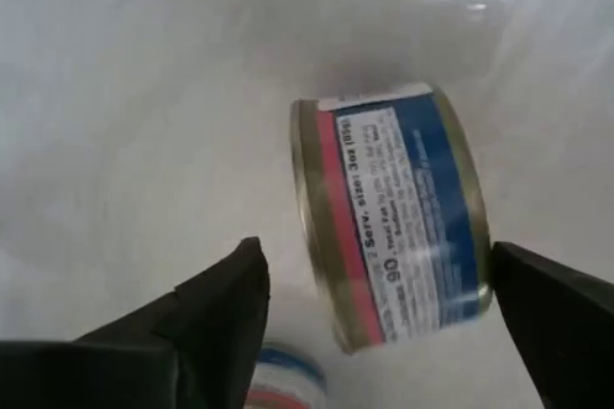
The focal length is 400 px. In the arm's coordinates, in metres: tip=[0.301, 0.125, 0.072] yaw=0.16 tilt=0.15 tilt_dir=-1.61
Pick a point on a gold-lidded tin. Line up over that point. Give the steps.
Gold-lidded tin: at (386, 178)
Spot straight below the gripper: (385, 256)
Error right in the image ≈ -0.001 m
Error up in the image ≈ 0.024 m
Image right, in the arm's axes = (cos(yaw), sin(yaw)) = (cos(0.16), sin(0.16)) = (0.987, 0.159)
Image up, in the arm's axes = (-sin(yaw), cos(yaw)) = (-0.159, 0.987)
Move = error right × image right + error up × image up = -0.001 × (0.987, 0.159) + 0.024 × (-0.159, 0.987) = (-0.005, 0.024) m
Goal = tip + move = (0.301, 0.125) + (-0.005, 0.024) = (0.296, 0.149) m
Distance to move = √((-0.005)² + 0.024²) = 0.025 m
Lined up to begin with (within 0.02 m)? 0.025 ≥ 0.02, so no
